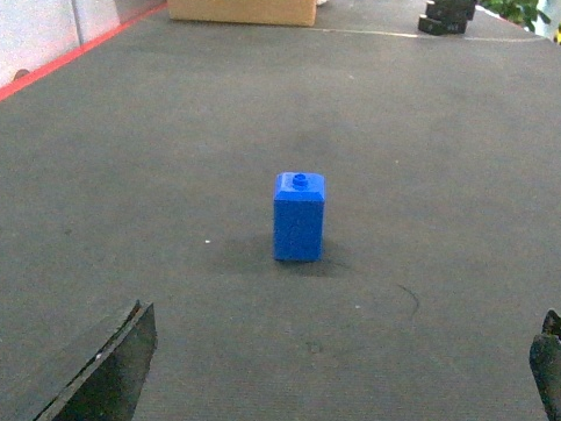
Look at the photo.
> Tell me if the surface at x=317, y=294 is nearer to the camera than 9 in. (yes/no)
No.
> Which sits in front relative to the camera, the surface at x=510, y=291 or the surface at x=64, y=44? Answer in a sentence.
Of the surface at x=510, y=291 and the surface at x=64, y=44, the one in front from the camera's view is the surface at x=510, y=291.
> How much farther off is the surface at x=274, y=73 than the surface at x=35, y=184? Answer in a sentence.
Compared with the surface at x=35, y=184, the surface at x=274, y=73 is farther from the lens by 17.1 in.
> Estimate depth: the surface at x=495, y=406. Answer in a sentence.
In camera coordinates, the surface at x=495, y=406 has a depth of 12.5 in.
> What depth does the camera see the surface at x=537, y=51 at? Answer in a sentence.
The range from the camera to the surface at x=537, y=51 is 50.5 in.
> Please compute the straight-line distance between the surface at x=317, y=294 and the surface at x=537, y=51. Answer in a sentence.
In the real scene, the surface at x=317, y=294 and the surface at x=537, y=51 are separated by 48.4 in, point to point.
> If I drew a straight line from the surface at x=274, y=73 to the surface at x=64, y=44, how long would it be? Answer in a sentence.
A straight line from the surface at x=274, y=73 to the surface at x=64, y=44 would be 20.5 in long.
